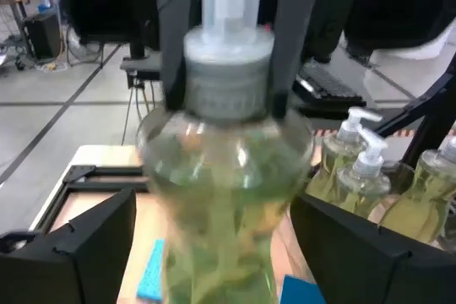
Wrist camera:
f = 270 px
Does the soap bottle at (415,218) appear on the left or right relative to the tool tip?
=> Going by the photo, right.
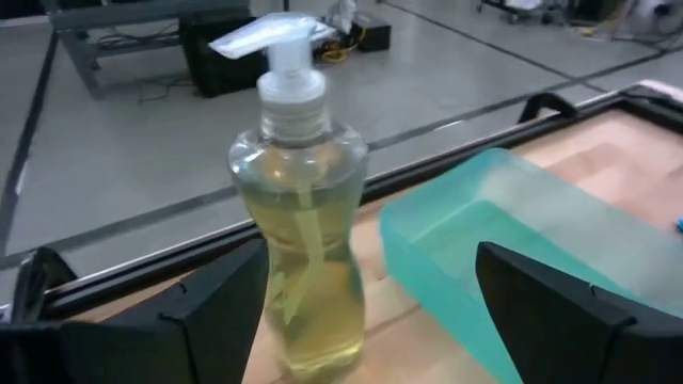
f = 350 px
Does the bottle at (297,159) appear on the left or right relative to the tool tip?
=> Going by the photo, left.
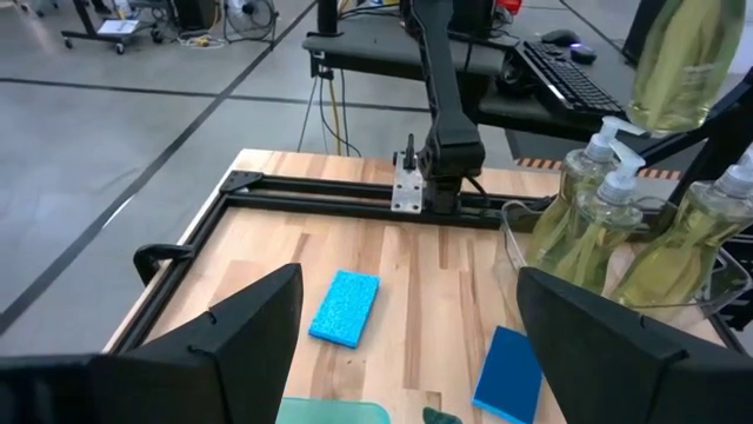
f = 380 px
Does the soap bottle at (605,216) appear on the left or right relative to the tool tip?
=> Going by the photo, right.
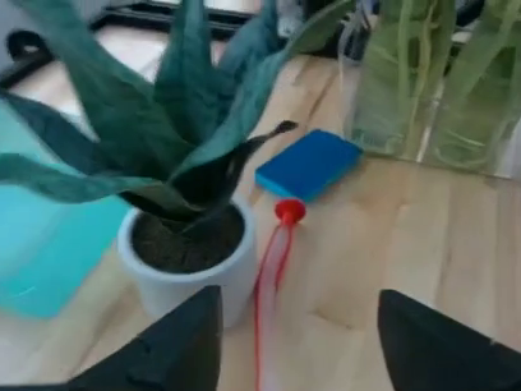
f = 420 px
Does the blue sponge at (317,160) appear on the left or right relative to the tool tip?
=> Going by the photo, right.
